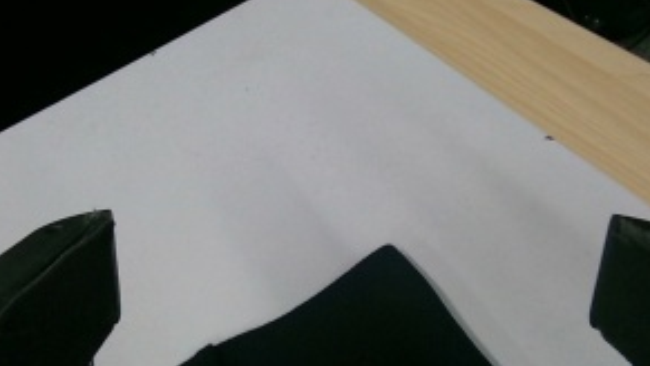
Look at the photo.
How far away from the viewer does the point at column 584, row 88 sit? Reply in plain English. 274 millimeters or so.
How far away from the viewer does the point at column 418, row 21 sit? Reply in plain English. 324 millimeters or so.
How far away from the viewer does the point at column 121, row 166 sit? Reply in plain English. 253 millimeters or so.
